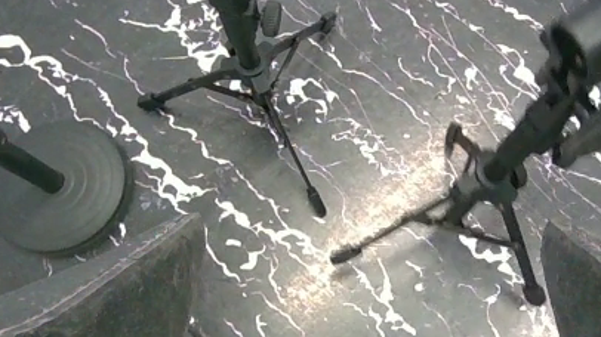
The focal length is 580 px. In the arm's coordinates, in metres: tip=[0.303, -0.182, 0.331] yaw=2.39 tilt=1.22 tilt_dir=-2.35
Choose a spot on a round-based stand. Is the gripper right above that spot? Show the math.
Round-based stand: at (67, 222)
Where the gripper would land: (350, 324)
Gap right in the picture ≈ -0.218 m
Gap up in the picture ≈ 0.072 m
Picture right, in the arm's axes = (cos(yaw), sin(yaw)) = (cos(2.39), sin(2.39)) = (-0.731, 0.683)
Picture up, in the arm's axes = (-sin(yaw), cos(yaw)) = (-0.683, -0.731)
Move = gap right × picture right + gap up × picture up = -0.218 × (-0.731, 0.683) + 0.072 × (-0.683, -0.731) = (0.110, -0.202) m
Goal = tip + move = (0.303, -0.182) + (0.110, -0.202) = (0.413, -0.384) m
Distance to move = √(0.110² + (-0.202)²) = 0.230 m
Lined up (within 0.02 m)? 0.230 ≥ 0.02, so no
